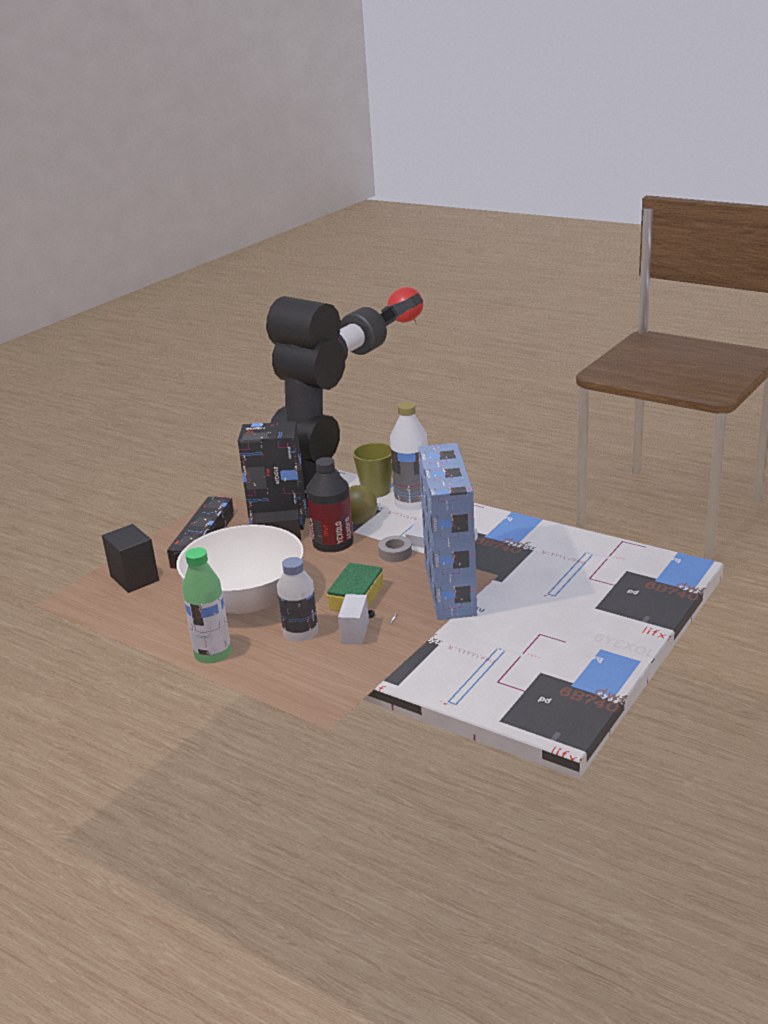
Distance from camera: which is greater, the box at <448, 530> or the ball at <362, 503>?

ball

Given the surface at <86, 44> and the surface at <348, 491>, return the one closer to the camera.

surface at <348, 491>

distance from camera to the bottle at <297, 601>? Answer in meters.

1.62

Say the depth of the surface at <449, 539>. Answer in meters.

1.61

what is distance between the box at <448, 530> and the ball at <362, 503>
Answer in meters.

0.33

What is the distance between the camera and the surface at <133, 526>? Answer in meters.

1.83

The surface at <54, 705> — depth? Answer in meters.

2.68

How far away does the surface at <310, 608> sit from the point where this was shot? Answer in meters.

1.63

